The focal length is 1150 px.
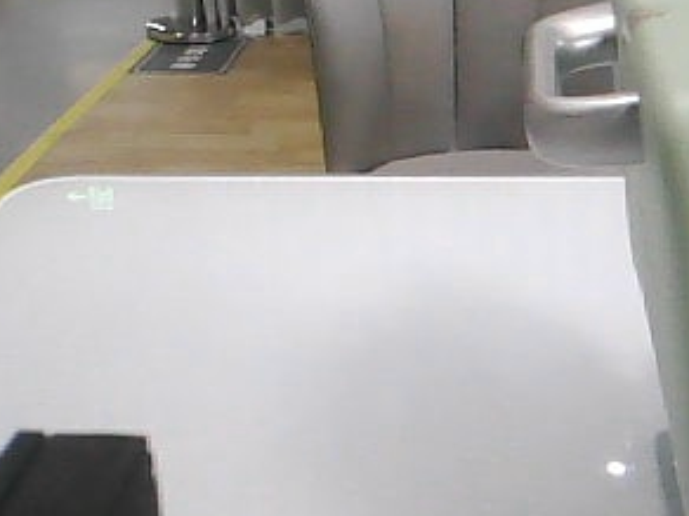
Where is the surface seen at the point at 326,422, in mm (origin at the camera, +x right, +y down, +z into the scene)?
(-9, 86, 609)

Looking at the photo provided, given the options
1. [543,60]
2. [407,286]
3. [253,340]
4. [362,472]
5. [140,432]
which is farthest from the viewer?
[407,286]

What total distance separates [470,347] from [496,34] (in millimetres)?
1128

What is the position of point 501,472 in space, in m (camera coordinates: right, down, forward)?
(0.076, 0.105, 0.560)

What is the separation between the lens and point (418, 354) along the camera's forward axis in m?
0.67

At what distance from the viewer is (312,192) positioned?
88.4 cm

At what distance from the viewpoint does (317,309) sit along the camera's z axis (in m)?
0.72

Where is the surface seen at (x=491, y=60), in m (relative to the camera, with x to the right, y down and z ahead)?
(0.222, -0.299, 1.733)

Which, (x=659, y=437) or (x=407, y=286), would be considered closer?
(x=659, y=437)

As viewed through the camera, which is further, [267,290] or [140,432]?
[267,290]

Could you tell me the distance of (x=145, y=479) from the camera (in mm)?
108

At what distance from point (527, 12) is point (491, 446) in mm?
1224

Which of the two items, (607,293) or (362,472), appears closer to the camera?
(362,472)

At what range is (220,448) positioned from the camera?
59.3cm

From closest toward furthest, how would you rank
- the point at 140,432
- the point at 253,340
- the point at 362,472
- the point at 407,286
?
the point at 362,472 < the point at 140,432 < the point at 253,340 < the point at 407,286

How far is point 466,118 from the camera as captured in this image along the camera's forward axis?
5.836 feet

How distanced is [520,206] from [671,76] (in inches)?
20.14

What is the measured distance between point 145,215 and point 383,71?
88.5 cm

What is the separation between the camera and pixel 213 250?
799 mm

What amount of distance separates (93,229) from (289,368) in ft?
0.80

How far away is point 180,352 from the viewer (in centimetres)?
68.1

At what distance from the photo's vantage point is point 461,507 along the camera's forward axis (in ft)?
1.76

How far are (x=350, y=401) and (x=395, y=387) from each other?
0.03 meters
